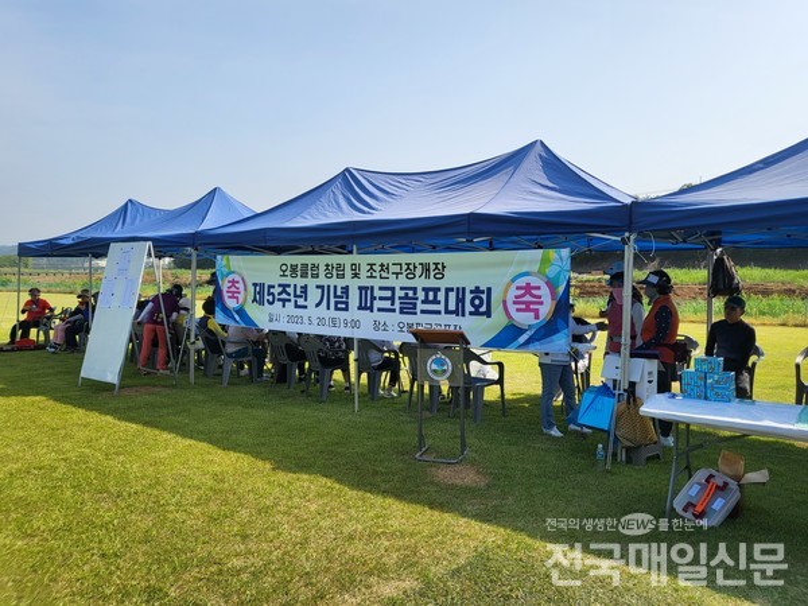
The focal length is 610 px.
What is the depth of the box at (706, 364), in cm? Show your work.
Edge pixels: (694, 363), (723, 365)
Physical size: about 21.3 cm
Size in the image = sqrt((723 - 694)^2 + (365 - 363)^2) = 29 px
Distance from the camera = focal length * physical size / size in the image = 610 * 21.3 / 29 = 448.0 cm
